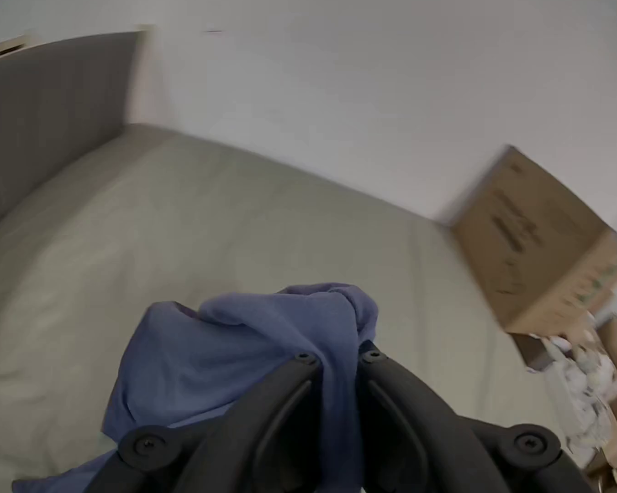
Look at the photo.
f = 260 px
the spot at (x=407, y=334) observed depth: 54.6 cm.
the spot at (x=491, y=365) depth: 54.7 cm.
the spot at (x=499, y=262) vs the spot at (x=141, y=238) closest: The spot at (x=141, y=238).
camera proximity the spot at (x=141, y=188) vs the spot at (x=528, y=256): The spot at (x=141, y=188).
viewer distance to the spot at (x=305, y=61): 71.4 cm.
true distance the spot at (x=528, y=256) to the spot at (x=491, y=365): 40.4 cm.
